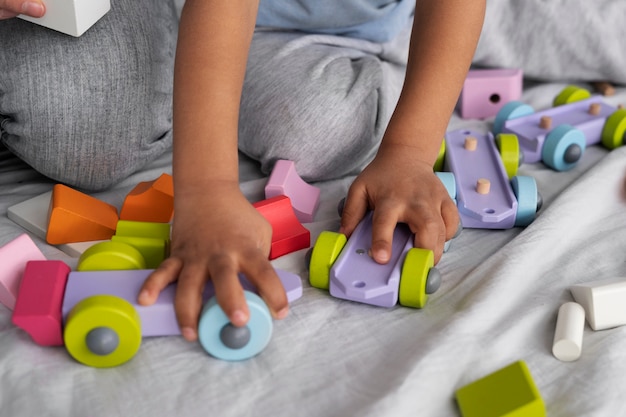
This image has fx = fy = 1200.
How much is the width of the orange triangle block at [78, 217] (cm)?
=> It measures about 4.5 cm.
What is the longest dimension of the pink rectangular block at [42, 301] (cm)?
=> Around 4.7 cm long.
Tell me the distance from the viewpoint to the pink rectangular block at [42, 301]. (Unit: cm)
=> 67.1 cm.
